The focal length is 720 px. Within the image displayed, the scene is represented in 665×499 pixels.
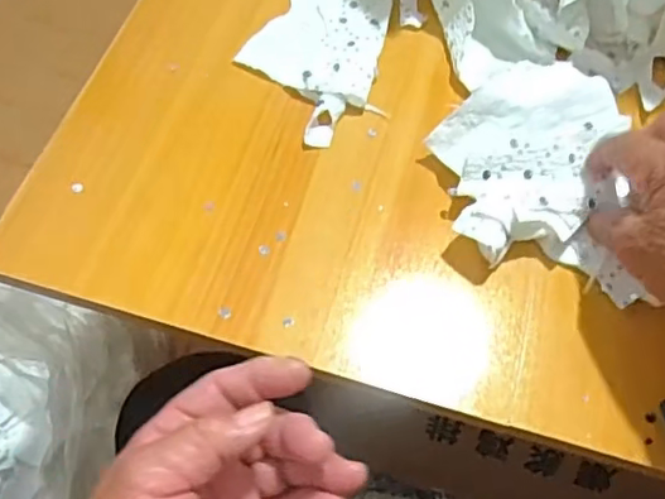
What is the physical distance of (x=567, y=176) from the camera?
41.3 cm

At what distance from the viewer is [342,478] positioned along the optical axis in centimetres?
32.8

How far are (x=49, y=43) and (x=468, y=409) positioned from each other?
965 mm

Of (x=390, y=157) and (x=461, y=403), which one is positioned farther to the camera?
(x=390, y=157)

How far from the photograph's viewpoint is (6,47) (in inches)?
42.56

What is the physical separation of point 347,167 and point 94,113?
16.0 centimetres

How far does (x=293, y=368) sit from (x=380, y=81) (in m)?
0.217

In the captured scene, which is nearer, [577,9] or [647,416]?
[647,416]

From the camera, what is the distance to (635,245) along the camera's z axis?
0.350 meters

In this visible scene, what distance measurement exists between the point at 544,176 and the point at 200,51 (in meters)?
0.233

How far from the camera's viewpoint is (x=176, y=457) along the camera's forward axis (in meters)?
0.292

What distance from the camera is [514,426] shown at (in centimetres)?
36.6

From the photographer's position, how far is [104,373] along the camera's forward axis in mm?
643

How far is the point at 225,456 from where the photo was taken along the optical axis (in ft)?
0.971

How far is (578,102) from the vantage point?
42.2cm

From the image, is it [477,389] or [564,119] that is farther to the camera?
[564,119]

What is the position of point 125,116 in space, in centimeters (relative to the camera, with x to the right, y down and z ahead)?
(-12.8, -8.2, 44.5)

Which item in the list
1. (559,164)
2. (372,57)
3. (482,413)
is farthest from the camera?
(372,57)

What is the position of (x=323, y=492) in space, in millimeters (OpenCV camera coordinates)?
(-4, 110, 330)

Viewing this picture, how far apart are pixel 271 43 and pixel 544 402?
281mm

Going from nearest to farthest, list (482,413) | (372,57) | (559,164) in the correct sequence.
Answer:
1. (482,413)
2. (559,164)
3. (372,57)

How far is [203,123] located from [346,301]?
145 millimetres

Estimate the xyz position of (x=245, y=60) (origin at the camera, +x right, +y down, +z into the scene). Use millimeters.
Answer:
(-57, -123, 467)
